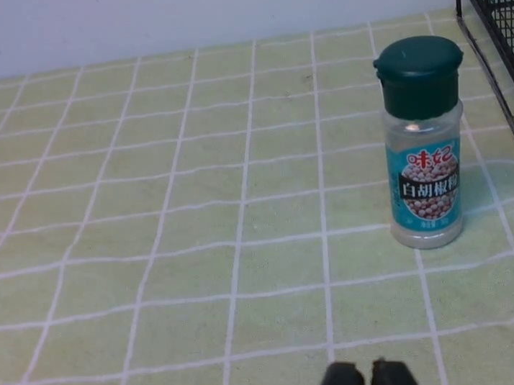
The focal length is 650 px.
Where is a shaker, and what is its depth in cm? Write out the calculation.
Pixel: (423, 142)
Edges: (416, 248), (418, 36)
Apparent span = √((418 − 416)² + (248 − 36)²) = 212 px
Real span ≈ 10.6 cm
Depth = focal length × real span / apparent span = 650 × 10.6 / 212 = 32.5 cm
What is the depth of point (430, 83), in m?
0.276
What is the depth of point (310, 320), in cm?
31.2
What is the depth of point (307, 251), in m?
0.349
